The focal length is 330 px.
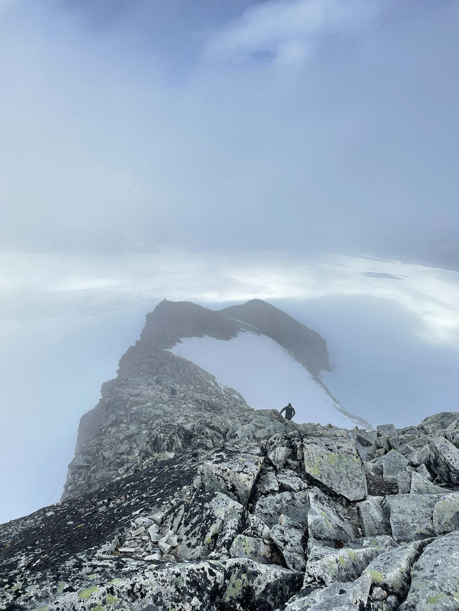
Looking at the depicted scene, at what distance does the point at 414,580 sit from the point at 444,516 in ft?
7.45

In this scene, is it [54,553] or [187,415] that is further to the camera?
[187,415]

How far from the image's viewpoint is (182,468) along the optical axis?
34.5ft

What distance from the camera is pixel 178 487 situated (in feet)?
29.5

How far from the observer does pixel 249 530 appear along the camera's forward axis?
6340 millimetres

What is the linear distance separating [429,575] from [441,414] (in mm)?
20494

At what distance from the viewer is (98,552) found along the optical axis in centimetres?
631

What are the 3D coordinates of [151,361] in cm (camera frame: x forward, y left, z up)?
(5162, 1235, -891)

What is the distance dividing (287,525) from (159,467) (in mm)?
5869

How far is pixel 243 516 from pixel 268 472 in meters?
2.39

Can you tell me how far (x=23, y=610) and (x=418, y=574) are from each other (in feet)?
17.8

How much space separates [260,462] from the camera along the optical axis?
8.93m

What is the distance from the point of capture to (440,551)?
491 cm

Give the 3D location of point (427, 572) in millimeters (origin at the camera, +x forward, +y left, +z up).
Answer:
(4484, -2714, -3667)

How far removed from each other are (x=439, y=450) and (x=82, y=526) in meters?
9.75

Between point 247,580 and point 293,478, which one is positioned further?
point 293,478

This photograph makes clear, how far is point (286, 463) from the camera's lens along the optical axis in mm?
9719

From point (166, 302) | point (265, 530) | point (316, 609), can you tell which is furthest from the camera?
point (166, 302)

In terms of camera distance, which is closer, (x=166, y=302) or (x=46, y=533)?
(x=46, y=533)

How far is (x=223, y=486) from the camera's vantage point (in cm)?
805

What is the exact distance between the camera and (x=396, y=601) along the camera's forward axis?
4320 mm

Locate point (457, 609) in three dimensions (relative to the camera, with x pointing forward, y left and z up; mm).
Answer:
(3951, -2752, -3680)

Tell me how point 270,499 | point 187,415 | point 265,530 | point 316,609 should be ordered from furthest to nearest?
point 187,415 > point 270,499 > point 265,530 > point 316,609
